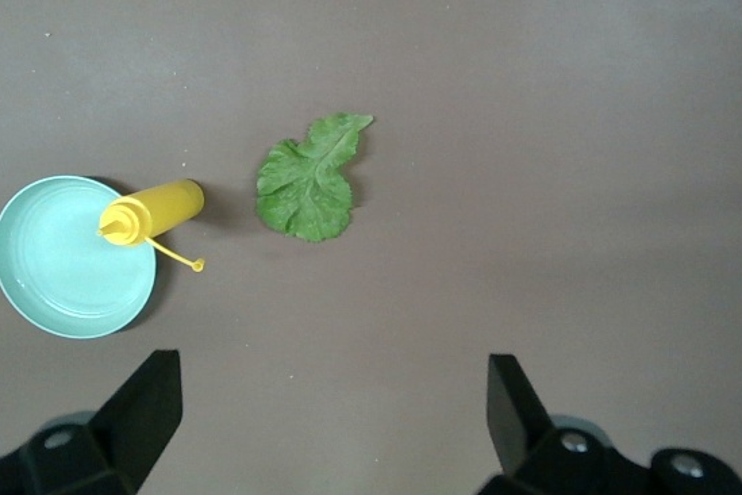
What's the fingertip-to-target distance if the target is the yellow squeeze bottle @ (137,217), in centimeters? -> 37.0cm
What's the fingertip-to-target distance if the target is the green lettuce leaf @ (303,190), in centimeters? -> 44.2cm
